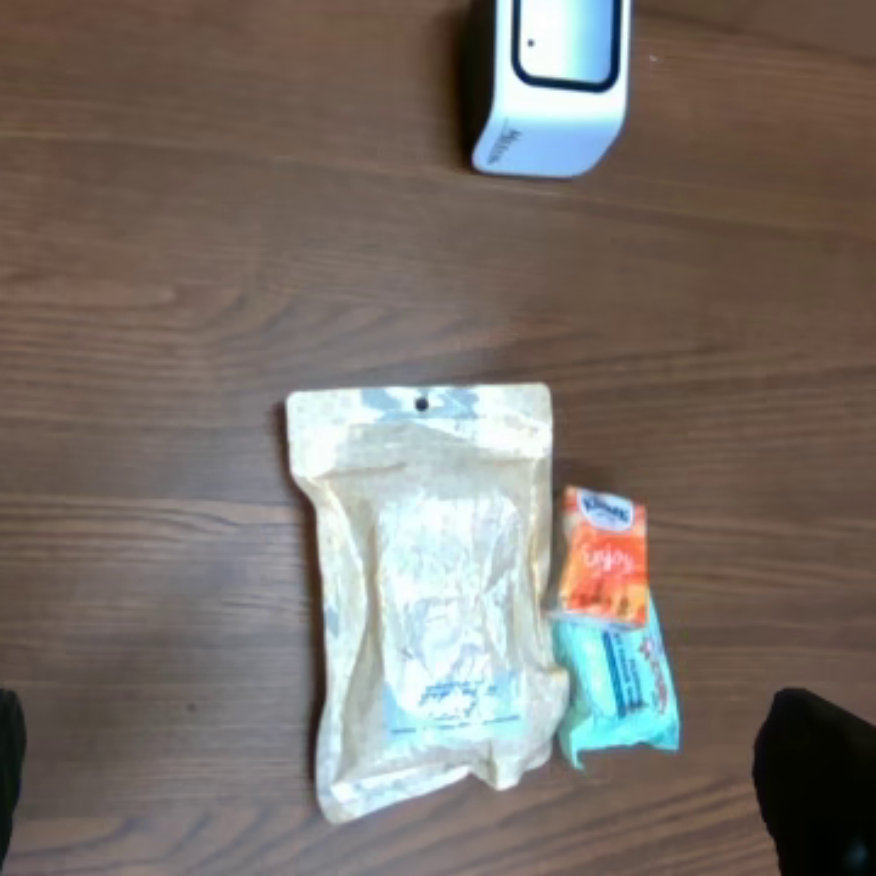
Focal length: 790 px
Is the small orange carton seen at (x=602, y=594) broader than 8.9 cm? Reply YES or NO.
NO.
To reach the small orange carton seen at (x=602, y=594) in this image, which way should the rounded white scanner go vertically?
down
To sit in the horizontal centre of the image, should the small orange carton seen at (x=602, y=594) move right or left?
left
